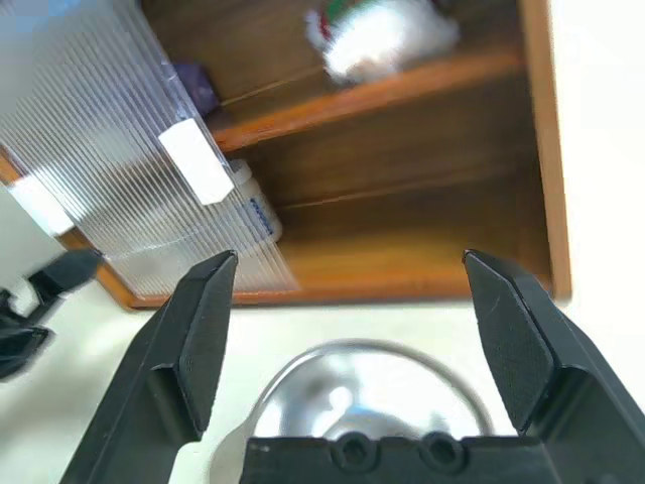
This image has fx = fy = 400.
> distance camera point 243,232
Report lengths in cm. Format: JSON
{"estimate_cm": 31}
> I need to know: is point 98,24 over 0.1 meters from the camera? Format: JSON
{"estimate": true}
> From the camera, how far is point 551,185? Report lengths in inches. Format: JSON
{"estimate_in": 8}
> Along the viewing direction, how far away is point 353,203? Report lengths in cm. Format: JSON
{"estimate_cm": 48}
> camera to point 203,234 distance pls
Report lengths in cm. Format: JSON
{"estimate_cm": 33}
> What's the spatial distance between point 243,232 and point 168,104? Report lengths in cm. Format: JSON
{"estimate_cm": 11}
